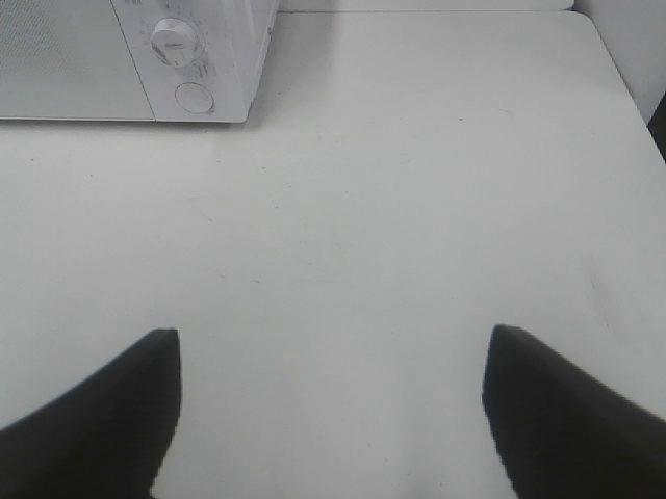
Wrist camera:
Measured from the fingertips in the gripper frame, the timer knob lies 12.5 cm to the left, 6.6 cm up and 36.7 cm forward.
